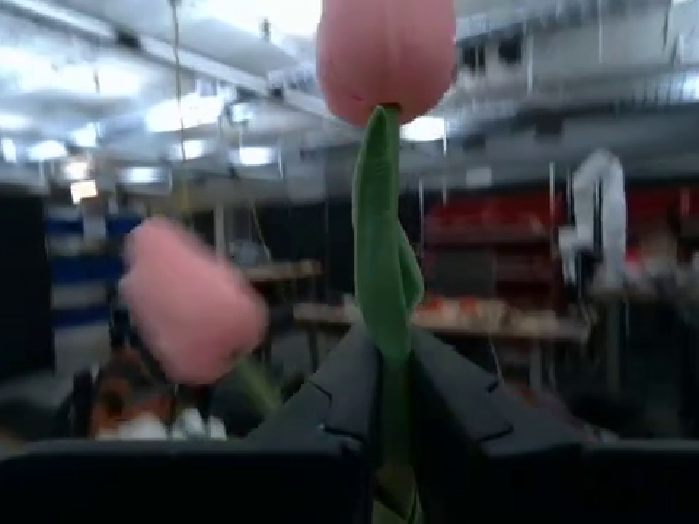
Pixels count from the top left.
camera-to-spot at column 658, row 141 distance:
13.3 ft
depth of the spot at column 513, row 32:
11.1 ft
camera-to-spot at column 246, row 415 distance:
7.4 ft
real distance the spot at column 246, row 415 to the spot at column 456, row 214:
7.8 ft
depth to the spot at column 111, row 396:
8.1 ft
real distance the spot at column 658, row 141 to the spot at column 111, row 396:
15.1 ft
